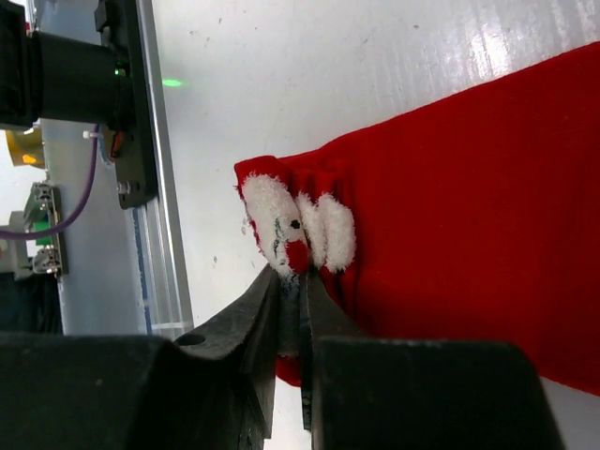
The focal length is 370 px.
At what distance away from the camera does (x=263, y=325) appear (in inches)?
3.35

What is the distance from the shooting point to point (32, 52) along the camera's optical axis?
257mm

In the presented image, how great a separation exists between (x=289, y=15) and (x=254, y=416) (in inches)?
6.23

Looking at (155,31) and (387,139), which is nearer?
(387,139)

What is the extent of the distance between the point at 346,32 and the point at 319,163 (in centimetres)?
5.0

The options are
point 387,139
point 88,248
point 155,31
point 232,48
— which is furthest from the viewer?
point 88,248

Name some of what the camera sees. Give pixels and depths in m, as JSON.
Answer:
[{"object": "red sock", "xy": [469, 206], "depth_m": 0.104}]

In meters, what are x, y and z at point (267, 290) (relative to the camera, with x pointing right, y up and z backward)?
(-0.012, -0.019, -0.106)

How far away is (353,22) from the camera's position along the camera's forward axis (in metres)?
0.135

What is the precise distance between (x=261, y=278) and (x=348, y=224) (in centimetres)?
3.5

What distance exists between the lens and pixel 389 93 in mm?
126

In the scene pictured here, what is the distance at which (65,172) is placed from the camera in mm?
553

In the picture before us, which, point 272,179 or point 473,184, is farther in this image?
point 272,179

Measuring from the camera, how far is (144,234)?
0.310 m

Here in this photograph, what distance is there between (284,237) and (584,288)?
8.5cm

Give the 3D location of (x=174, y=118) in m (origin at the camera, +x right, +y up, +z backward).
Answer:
(-0.094, 0.074, -0.259)

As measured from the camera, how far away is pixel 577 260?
3.39 inches

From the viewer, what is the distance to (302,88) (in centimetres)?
15.8
